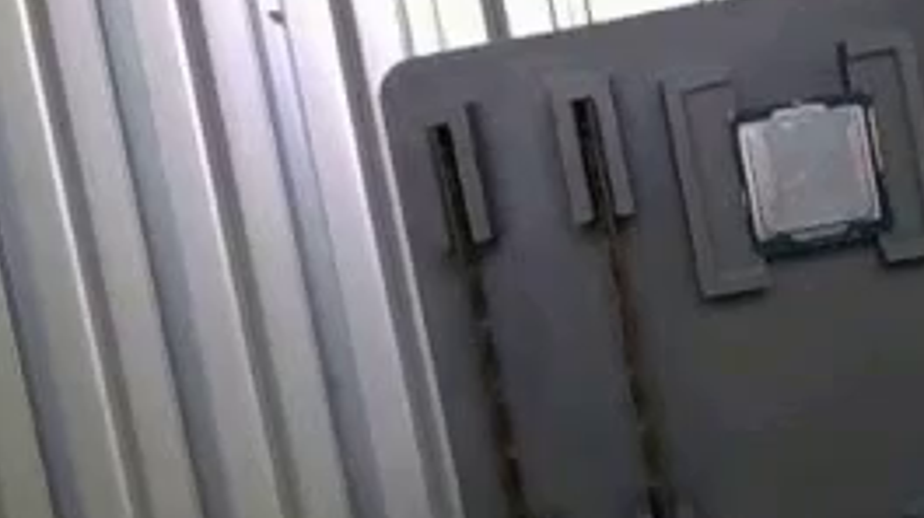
> As the image shows it, is the thin dark strip left or right of the square chip?
left
> Does the square chip measure narrower than 60 millimetres?
yep
> Up or down: where is the thin dark strip in the image relative to the square chip?
down
